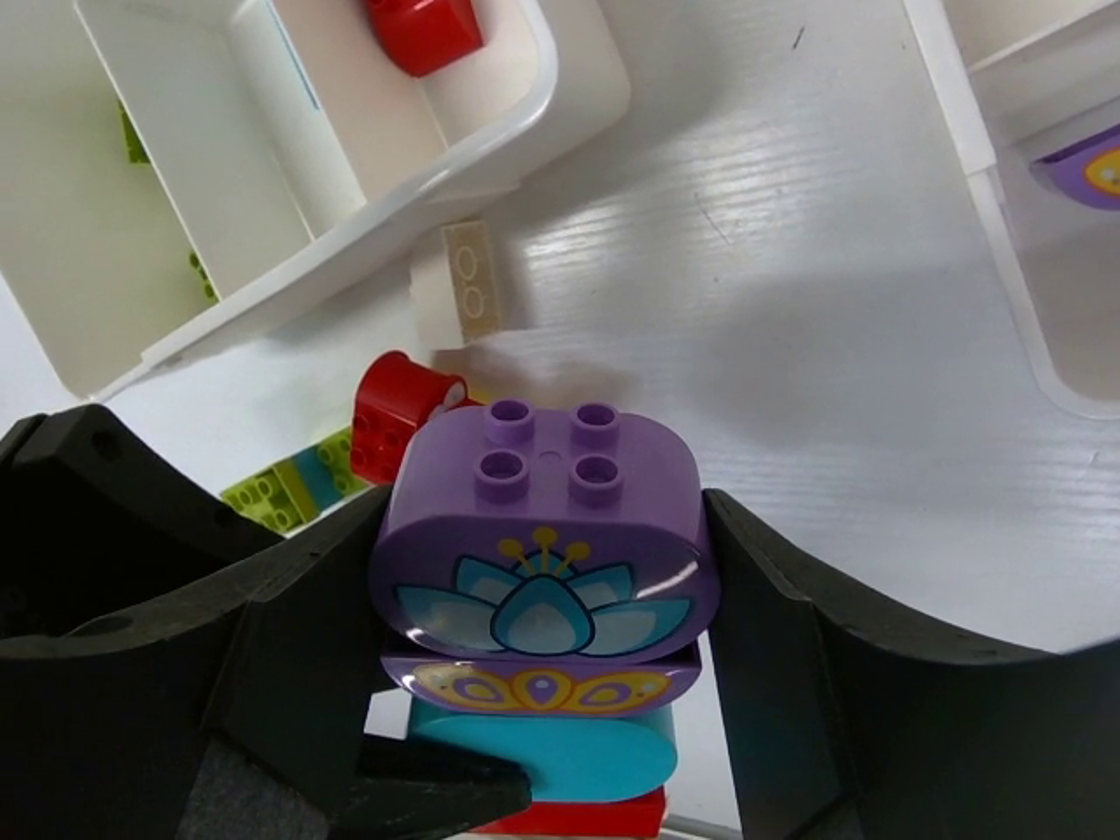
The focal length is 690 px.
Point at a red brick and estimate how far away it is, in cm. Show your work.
Position in the image: (426, 27)
Opposite edges: (377, 39), (483, 39)
Size in pixels = 483 - 377 = 106 px
True size ~ 3.9 cm
Depth = focal length * true size / size in pixels = 690 * 3.9 / 106 = 25.4 cm
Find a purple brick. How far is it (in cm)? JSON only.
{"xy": [539, 525], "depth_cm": 11.1}
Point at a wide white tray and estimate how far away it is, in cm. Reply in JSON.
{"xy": [564, 102], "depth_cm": 17.5}
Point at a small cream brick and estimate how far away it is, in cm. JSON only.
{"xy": [469, 280], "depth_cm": 27.6}
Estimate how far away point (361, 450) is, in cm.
28.6
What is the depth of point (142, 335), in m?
0.32
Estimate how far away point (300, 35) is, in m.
0.22
